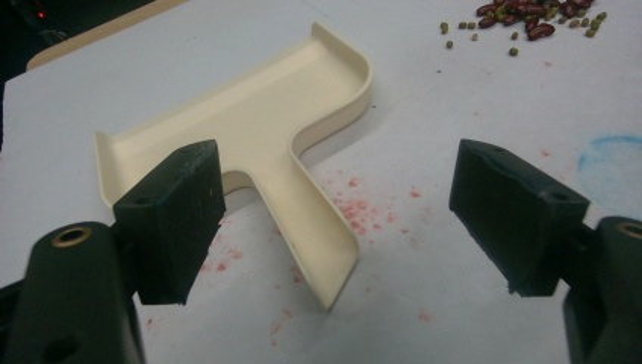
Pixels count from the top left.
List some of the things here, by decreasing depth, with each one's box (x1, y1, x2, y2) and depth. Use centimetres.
1. red kidney bean: [478, 18, 497, 29]; 23.1 cm
2. cream plastic scoop: [95, 23, 372, 309]; 21.7 cm
3. red kidney bean: [527, 23, 556, 41]; 21.5 cm

